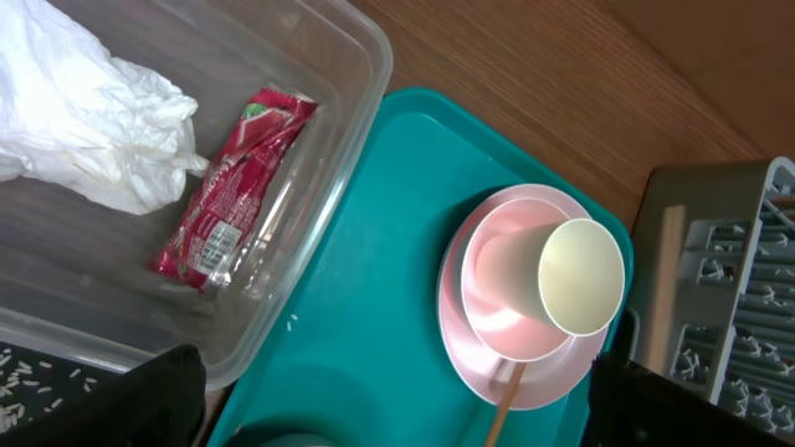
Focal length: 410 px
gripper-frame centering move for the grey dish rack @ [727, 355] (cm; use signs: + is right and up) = 25.6, -15.6
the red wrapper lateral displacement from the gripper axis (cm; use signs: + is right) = -10.6
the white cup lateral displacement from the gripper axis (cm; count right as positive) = 9.3
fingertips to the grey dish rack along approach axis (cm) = 16.5
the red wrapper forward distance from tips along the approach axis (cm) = 15.0
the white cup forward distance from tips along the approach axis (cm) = 14.4
